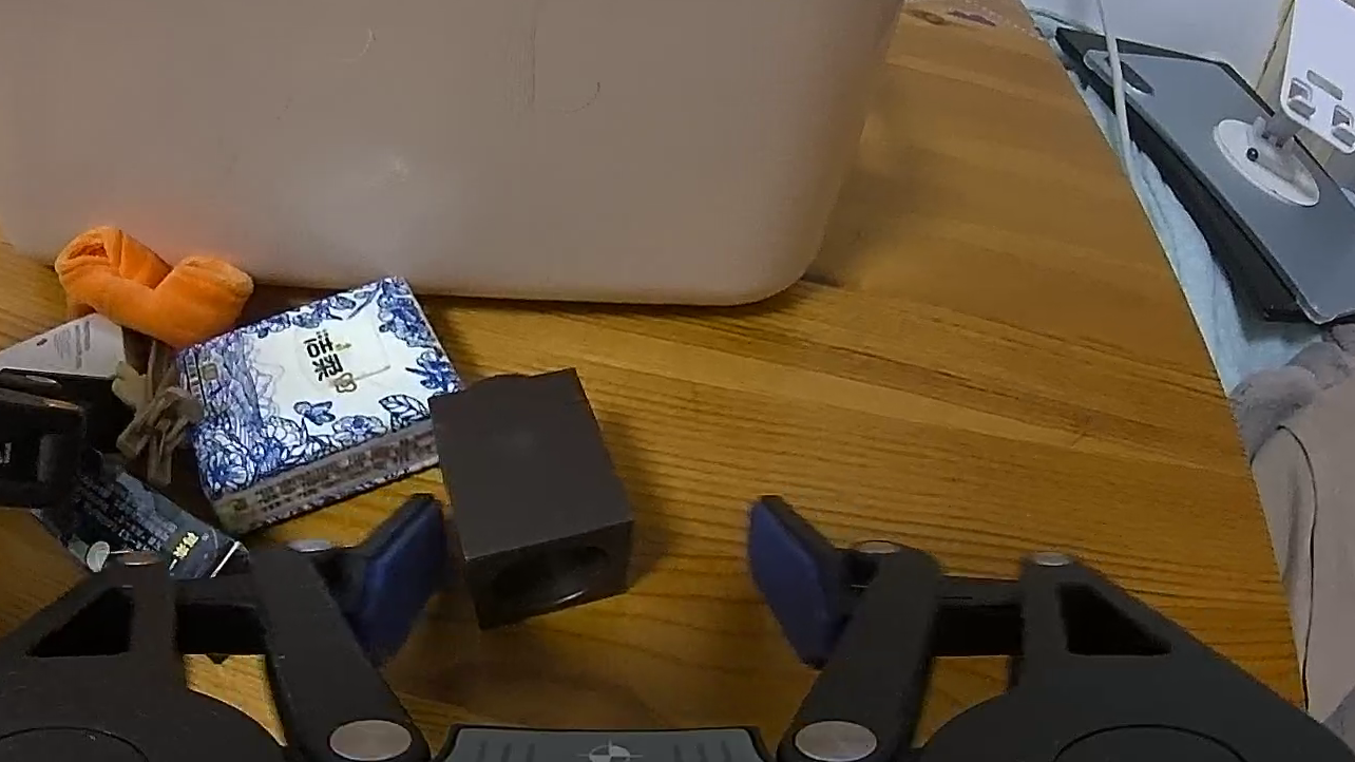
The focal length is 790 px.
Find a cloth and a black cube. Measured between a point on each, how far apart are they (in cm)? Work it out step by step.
Cloth: at (106, 271), depth ≈ 18.8 cm
Black cube: at (539, 505), depth ≈ 14.3 cm
Gap across the image ≈ 13.5 cm
Depth gap = 18.8 − 14.3 = 4.5 cm
Straight-line distance = √(gap across the image² + depth gap²) = √(13.5² + 4.5²) = 14.2 cm
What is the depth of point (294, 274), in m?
0.210
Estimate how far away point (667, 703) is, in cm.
14.7
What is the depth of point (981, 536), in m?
0.176
